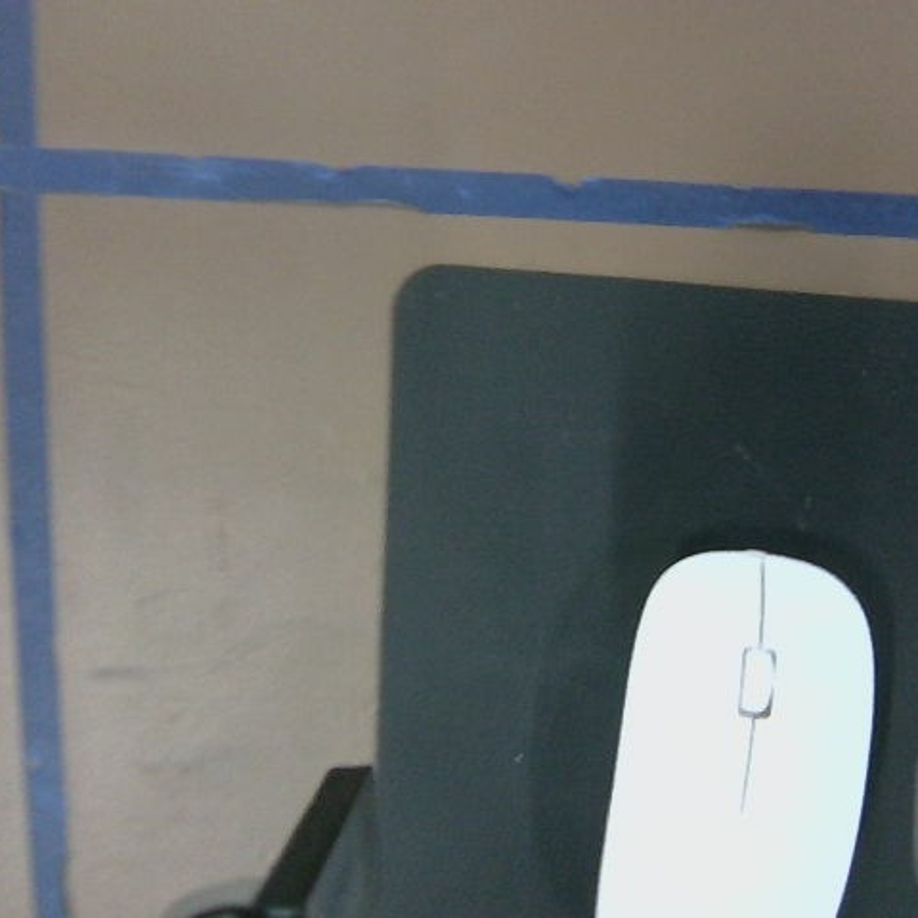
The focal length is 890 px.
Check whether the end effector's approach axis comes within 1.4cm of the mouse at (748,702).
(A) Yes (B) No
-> (B) No
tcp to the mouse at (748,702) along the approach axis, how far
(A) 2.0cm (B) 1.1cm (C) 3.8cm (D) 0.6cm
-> (C) 3.8cm
